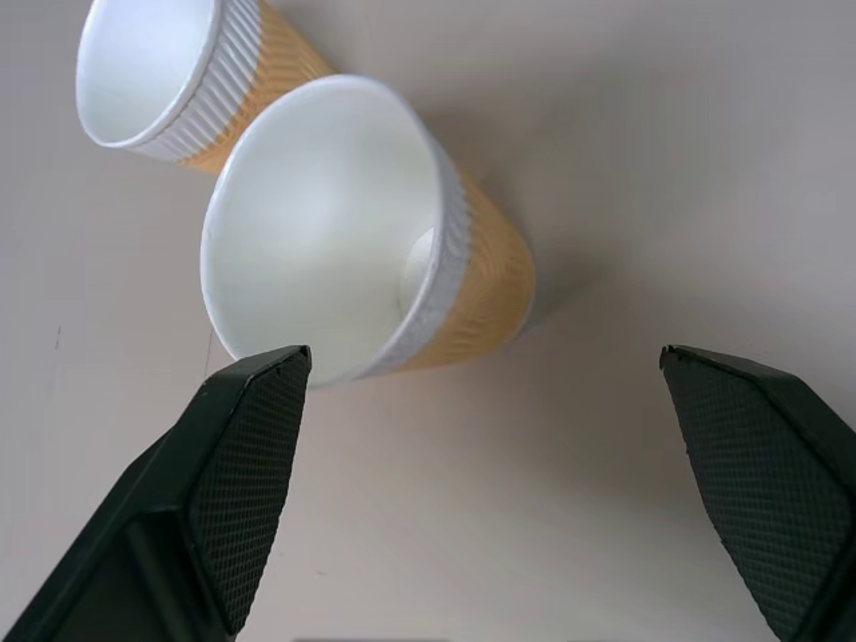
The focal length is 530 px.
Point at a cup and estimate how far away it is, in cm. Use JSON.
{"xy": [352, 246], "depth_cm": 17.3}
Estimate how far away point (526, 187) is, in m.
0.188
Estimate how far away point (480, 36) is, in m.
0.203
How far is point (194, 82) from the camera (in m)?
0.157
